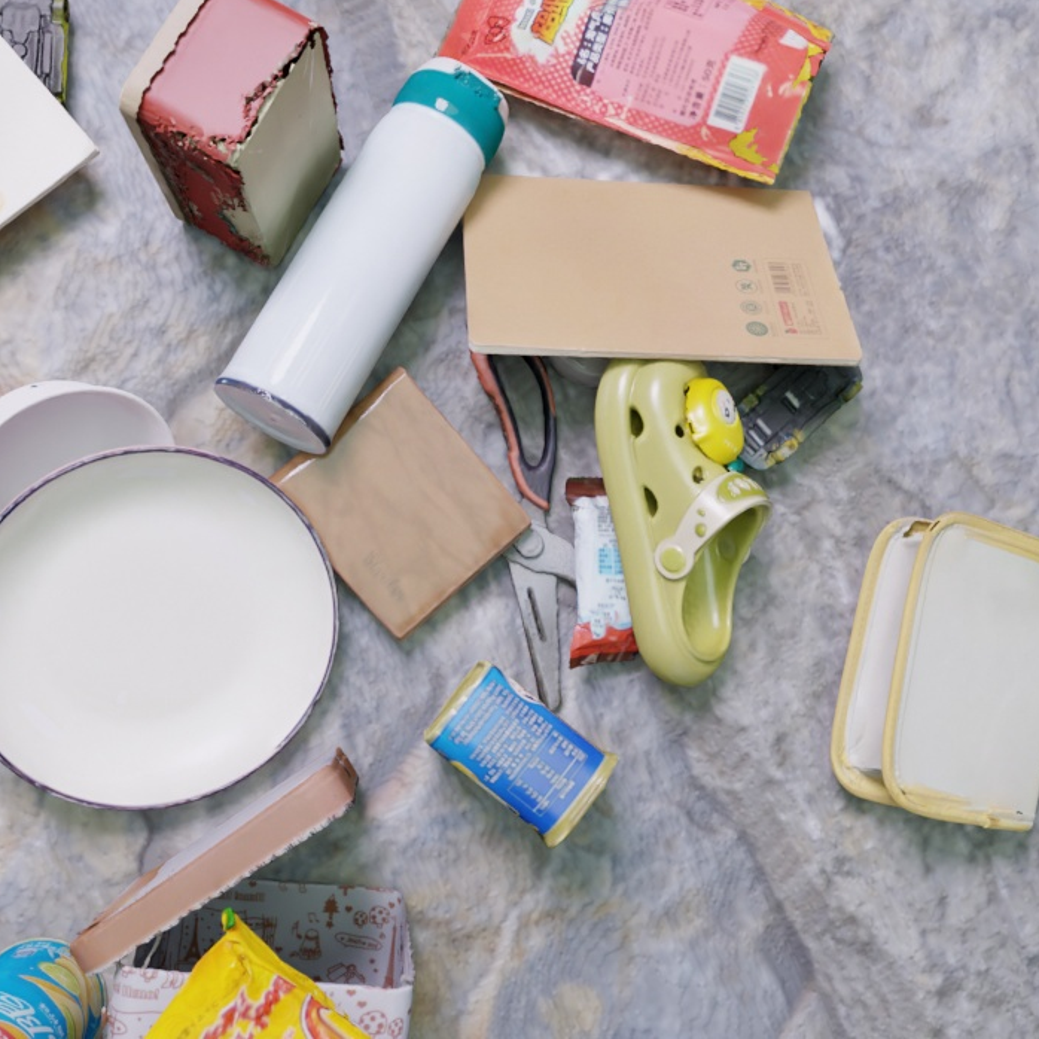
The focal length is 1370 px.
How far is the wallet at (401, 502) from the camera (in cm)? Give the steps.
Edge pixels: (343, 421), (475, 575)
Real size parallel to the image plane ~ 11.0 cm
Apparent size = sqrt((475 - 343)**2 + (575 - 421)**2) = 203 px
Depth = focal length * real size / apparent size = 1370 * 11.0 / 203 = 74.2 cm
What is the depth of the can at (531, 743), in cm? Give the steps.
Edge pixels: (449, 697), (593, 803)
Real size parallel to the image plane ~ 9.3 cm
Apparent size = sqrt((593 - 449)**2 + (803 - 697)**2) = 179 px
Depth = focal length * real size / apparent size = 1370 * 9.3 / 179 = 71.2 cm
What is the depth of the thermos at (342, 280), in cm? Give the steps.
Edge pixels: (482, 76), (262, 433)
Real size parallel to the image plane ~ 22.4 cm
Apparent size = sqrt((482 - 262)**2 + (433 - 76)**2) = 419 px
Depth = focal length * real size / apparent size = 1370 * 22.4 / 419 = 73.2 cm
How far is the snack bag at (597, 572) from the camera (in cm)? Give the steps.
Edge pixels: (600, 478), (603, 662)
Real size parallel to the image plane ~ 10.0 cm
Apparent size = sqrt((603 - 600)**2 + (662 - 478)**2) = 184 px
Depth = focal length * real size / apparent size = 1370 * 10.0 / 184 = 74.5 cm
